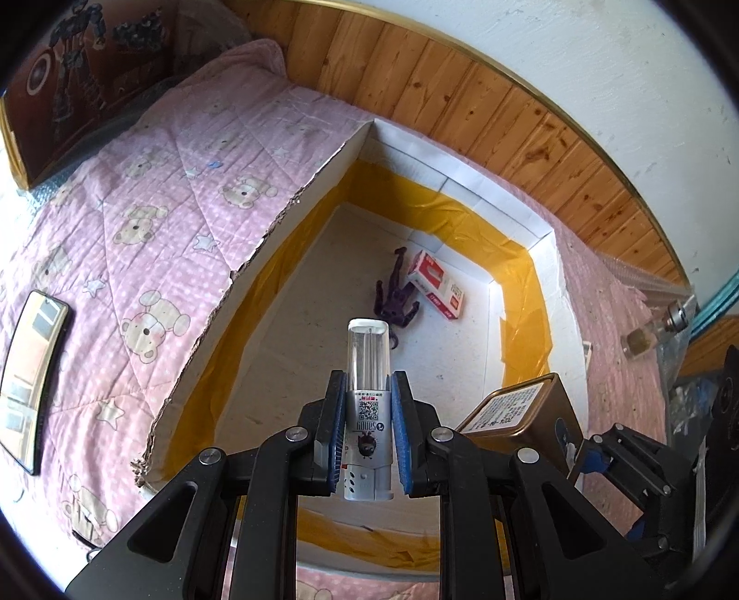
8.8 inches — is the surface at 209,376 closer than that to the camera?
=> Yes.
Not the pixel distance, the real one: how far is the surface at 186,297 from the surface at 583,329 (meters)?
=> Estimated: 0.574 meters.
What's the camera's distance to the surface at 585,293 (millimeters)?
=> Its depth is about 462 millimeters.
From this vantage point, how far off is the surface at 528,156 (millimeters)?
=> The surface at 528,156 sits about 483 millimeters away.
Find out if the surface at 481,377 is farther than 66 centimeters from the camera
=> No.
